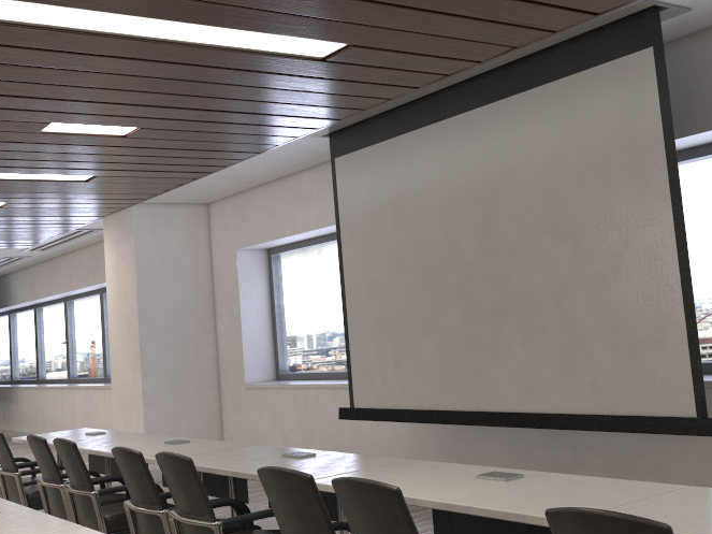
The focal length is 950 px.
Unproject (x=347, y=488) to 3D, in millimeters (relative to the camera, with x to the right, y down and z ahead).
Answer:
(-24, 699, 3073)

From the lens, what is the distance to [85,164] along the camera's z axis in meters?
5.57

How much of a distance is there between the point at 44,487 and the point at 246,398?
4037mm

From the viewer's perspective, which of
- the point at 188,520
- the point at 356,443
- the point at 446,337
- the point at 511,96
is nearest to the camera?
the point at 188,520

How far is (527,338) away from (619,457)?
1019 millimetres

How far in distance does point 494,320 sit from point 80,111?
285 centimetres

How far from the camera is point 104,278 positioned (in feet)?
44.7

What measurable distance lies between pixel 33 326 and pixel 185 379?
856 centimetres

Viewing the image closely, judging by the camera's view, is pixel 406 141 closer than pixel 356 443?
Yes

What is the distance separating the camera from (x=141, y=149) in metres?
5.26

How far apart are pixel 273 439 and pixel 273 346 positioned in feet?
3.67

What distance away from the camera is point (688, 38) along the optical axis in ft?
17.7

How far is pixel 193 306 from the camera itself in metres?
10.6

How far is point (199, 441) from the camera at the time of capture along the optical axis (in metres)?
6.18

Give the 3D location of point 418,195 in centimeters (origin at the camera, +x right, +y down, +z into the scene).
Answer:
(43, -50, 656)

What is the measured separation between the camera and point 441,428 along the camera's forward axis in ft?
24.5

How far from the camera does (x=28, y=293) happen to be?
16740 millimetres

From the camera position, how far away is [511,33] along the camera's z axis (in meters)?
3.58

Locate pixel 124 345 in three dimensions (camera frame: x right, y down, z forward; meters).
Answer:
(-2.50, 0.84, 10.62)

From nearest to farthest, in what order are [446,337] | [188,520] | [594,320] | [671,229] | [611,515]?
1. [611,515]
2. [188,520]
3. [671,229]
4. [594,320]
5. [446,337]

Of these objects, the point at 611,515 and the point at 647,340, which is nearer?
the point at 611,515

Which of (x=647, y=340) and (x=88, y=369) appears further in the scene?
(x=88, y=369)

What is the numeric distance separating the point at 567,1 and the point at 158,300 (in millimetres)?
7799
